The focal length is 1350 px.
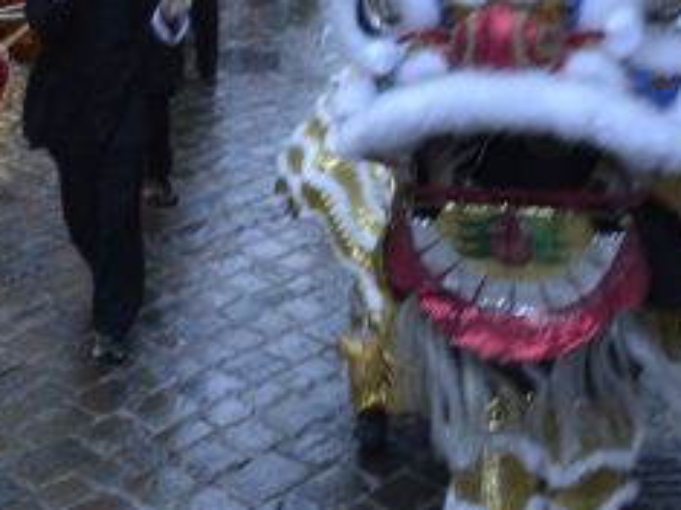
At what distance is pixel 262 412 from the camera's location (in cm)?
547

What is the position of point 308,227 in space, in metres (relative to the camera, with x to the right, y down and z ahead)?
(-0.18, -0.15, 7.41)

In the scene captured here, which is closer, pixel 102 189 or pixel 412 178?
pixel 412 178

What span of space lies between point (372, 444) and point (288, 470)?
0.32m

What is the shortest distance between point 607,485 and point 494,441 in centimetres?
36

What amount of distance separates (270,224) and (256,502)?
2.87 meters

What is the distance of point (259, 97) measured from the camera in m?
10.2

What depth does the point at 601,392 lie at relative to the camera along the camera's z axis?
3.50 metres

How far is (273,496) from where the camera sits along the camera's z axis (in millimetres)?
4874

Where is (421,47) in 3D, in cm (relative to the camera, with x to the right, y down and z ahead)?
(19, -50, 323)

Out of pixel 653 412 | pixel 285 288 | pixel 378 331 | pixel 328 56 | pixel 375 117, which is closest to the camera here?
pixel 375 117

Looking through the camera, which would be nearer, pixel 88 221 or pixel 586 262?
pixel 586 262

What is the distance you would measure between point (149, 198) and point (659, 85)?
5023 millimetres

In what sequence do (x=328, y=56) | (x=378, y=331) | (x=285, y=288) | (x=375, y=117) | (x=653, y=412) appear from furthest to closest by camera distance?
(x=328, y=56) → (x=285, y=288) → (x=653, y=412) → (x=378, y=331) → (x=375, y=117)

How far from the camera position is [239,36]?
1227 cm

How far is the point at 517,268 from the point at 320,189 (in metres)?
1.34

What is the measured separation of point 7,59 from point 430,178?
4.72m

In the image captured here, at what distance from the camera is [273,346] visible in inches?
238

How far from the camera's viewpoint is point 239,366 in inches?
231

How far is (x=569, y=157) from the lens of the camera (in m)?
3.29

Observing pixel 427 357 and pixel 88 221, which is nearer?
pixel 427 357

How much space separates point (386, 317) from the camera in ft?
13.3

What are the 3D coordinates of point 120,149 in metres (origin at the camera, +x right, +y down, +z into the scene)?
(-0.96, -0.46, 5.82)
